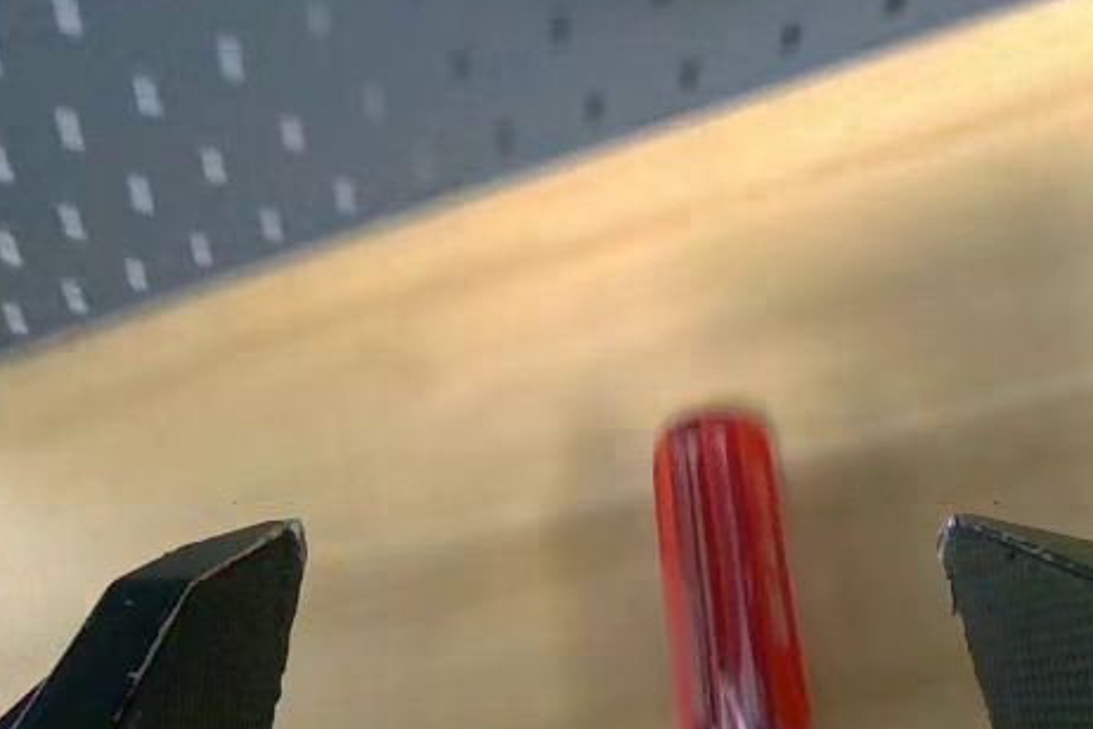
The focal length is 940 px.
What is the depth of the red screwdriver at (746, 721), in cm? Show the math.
Actual size ≈ 2.2 cm
Edge pixels: (680, 728), (808, 716)
Size in the image = √((808 - 680)² + (728 - 716)²) = 129 px
Distance = focal length · actual size / size in the image = 940 · 2.2 / 129 = 16.0 cm
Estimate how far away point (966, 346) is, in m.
0.191
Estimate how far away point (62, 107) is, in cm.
26.0
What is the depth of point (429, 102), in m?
0.266
